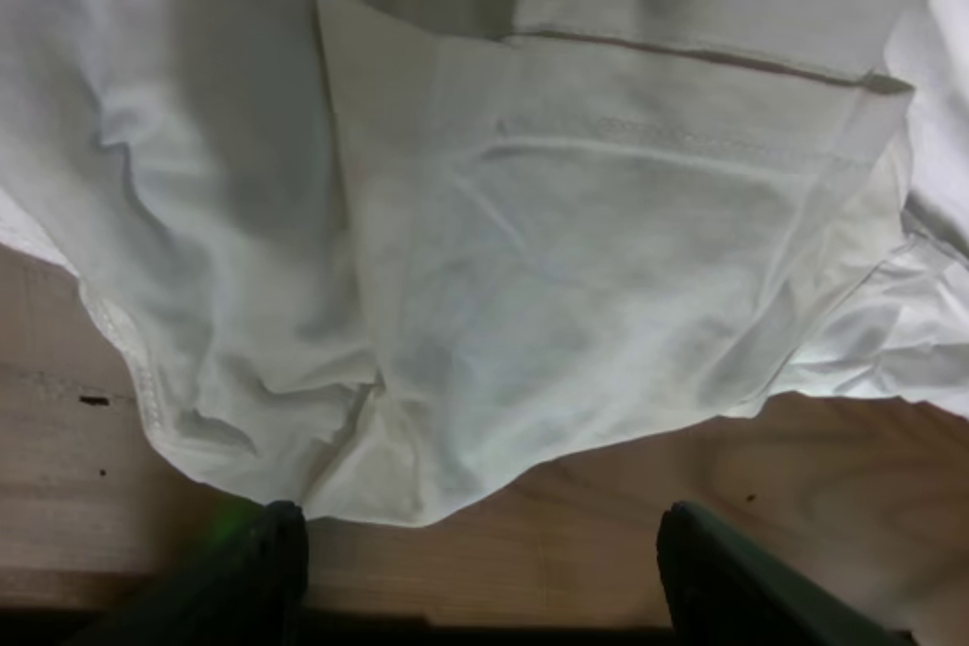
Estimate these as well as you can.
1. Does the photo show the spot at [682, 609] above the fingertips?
no
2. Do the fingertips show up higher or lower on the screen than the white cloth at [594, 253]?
lower
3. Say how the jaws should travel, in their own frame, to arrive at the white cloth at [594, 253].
right: 2.8 cm, then up: 2.5 cm, then forward: 6.6 cm
